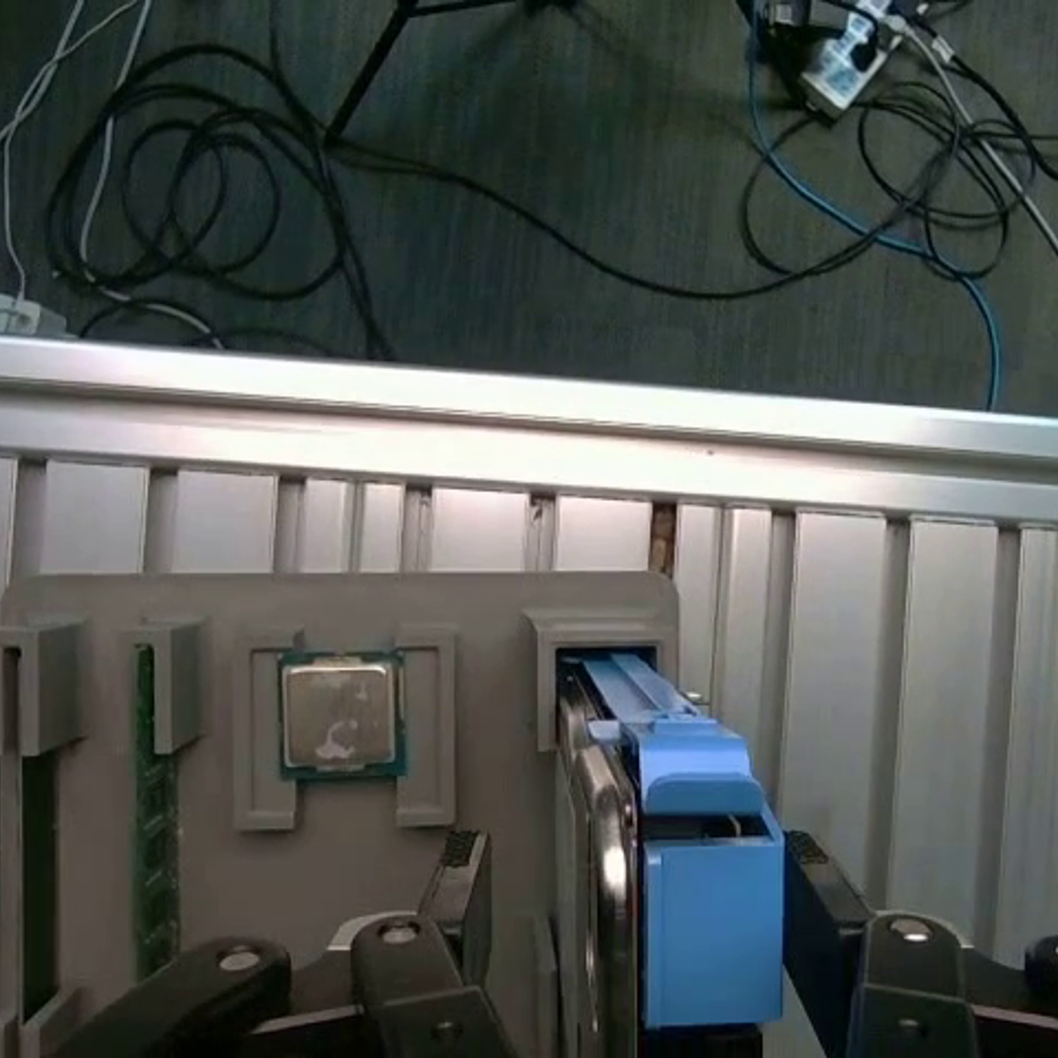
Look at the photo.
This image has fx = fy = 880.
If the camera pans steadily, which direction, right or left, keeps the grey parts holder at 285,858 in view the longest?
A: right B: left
B
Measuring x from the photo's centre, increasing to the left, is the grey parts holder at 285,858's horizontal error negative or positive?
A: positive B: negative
A
